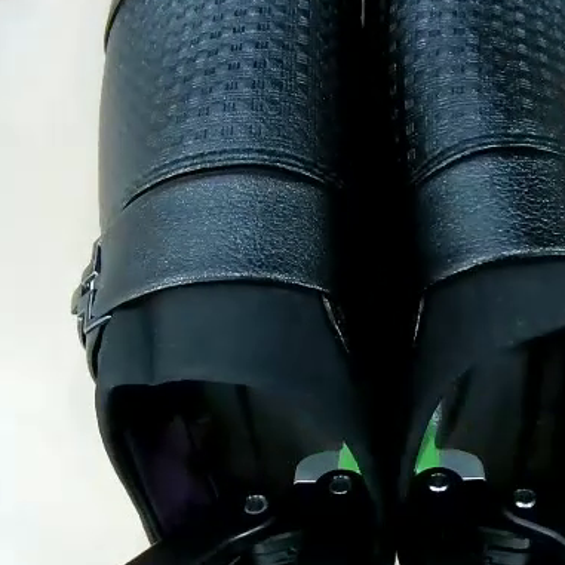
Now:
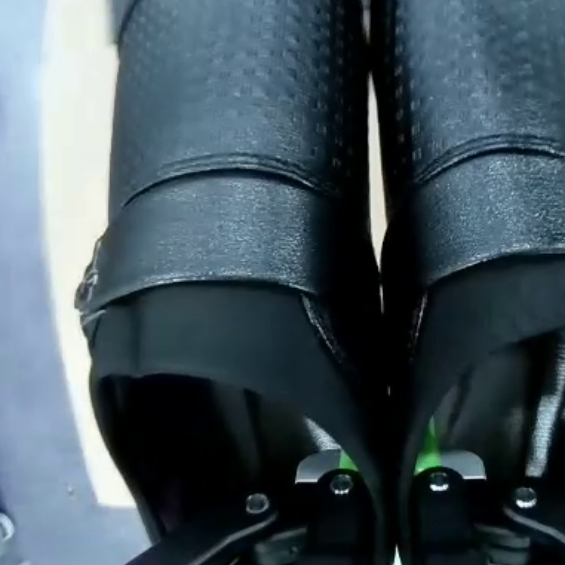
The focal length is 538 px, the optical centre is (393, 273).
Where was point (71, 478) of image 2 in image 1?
hidden
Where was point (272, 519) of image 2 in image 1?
on the gripper
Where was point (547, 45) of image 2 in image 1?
moved
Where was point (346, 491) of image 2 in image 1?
on the gripper
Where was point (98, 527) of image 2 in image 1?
hidden
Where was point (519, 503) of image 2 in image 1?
on the gripper
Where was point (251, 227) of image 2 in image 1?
moved
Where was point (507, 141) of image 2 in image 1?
moved
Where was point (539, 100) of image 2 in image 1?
moved
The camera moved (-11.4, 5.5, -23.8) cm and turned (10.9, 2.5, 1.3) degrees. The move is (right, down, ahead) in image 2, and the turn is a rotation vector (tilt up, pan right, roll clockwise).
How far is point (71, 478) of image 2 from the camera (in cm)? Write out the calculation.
Match in image 1: hidden, so can't triangulate
Estimated depth ~ 123.8 cm
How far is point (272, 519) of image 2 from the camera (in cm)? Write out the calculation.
Match in image 1: it moves with the camera, so can't triangulate
Estimated depth ~ 9.8 cm
